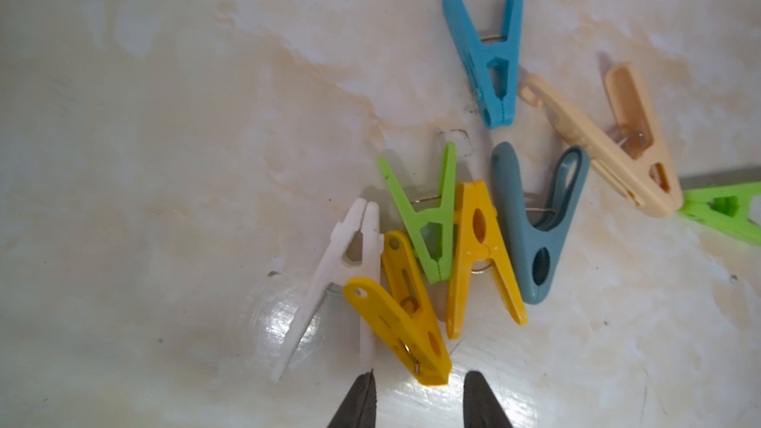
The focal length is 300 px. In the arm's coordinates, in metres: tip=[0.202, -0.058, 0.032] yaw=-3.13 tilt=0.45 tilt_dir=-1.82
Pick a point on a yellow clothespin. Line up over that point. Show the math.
Yellow clothespin: at (401, 320)
Going straight down, the gripper lands at: (409, 376)
Offset right in the image: about -0.004 m
Offset up in the image: about 0.023 m
Image right, in the arm's axes = (cos(yaw), sin(yaw)) = (cos(-3.13), sin(-3.13)) = (-1.000, -0.012)
Image up, in the arm's axes = (-sin(yaw), cos(yaw)) = (0.012, -1.000)
Move = offset right * image right + offset up * image up = -0.004 * (-1.000, -0.012) + 0.023 * (0.012, -1.000) = (0.004, -0.023) m
New position = tip + move = (0.202, -0.058) + (0.004, -0.023) = (0.206, -0.081) m
Distance to move = sqrt(0.004^2 + (-0.023)^2) = 0.023 m
Lined up before the move (within 0.02 m)? 0.023 >= 0.02, so no
